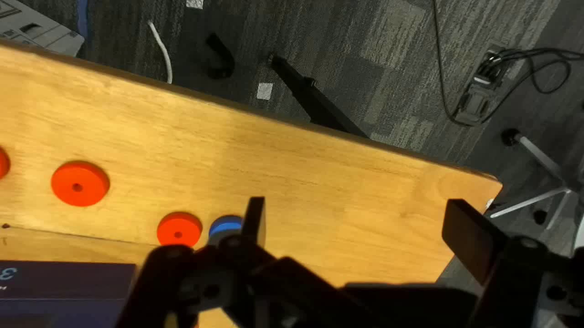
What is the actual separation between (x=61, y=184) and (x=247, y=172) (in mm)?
140

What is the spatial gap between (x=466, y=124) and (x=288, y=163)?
1412mm

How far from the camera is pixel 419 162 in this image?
0.319m

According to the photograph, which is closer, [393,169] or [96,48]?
[393,169]

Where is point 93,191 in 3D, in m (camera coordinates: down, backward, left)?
(0.020, -0.259, 0.155)

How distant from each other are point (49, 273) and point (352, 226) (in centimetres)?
27.4

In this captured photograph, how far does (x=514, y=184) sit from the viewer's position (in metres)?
1.687

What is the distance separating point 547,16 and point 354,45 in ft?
2.593

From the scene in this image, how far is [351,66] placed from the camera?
1233 mm

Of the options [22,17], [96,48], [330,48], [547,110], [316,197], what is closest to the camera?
[316,197]

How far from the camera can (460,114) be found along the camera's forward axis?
1.435 meters

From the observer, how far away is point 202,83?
1.140 metres

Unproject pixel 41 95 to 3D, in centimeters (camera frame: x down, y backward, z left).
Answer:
(-4.8, -22.9, 17.2)

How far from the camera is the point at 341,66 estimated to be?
1.223 metres

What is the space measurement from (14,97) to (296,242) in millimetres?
254

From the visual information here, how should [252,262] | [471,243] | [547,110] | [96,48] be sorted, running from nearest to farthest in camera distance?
[252,262], [471,243], [96,48], [547,110]

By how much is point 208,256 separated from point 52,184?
0.669 ft

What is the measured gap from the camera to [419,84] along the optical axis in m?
1.333

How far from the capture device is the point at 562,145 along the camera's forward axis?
1620 millimetres

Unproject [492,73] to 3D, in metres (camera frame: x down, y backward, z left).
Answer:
(-0.381, -1.372, -0.817)

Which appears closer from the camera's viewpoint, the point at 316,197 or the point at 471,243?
the point at 471,243

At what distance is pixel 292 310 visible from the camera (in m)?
0.082

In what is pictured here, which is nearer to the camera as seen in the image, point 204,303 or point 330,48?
point 204,303
